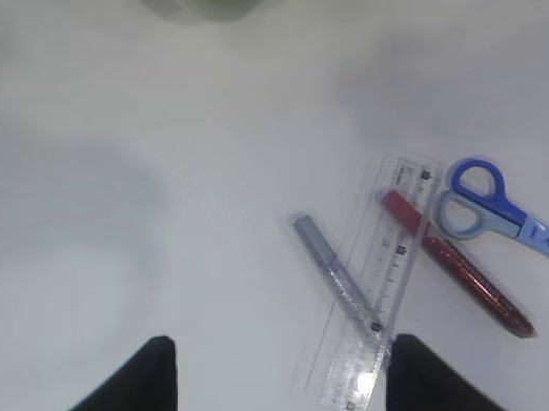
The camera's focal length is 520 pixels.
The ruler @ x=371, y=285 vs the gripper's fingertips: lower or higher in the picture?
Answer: Higher
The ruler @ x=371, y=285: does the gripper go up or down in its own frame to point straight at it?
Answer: Down
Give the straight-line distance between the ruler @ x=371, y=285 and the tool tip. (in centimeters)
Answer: Approx. 21.6 centimeters
